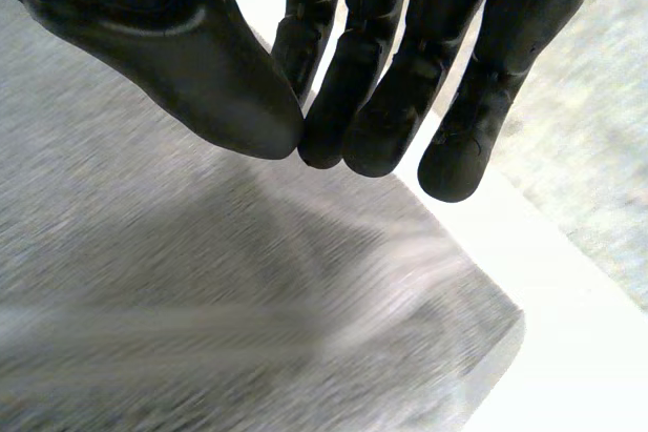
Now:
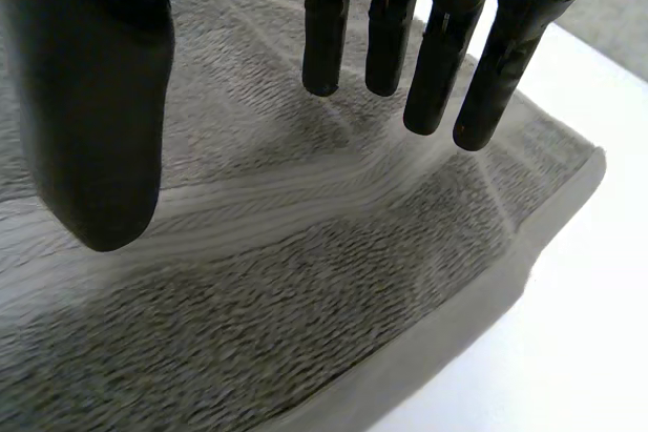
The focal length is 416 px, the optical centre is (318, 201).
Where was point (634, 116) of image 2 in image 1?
[548, 262]
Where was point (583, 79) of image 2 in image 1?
[508, 221]
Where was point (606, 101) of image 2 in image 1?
[526, 245]
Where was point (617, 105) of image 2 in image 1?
[534, 250]
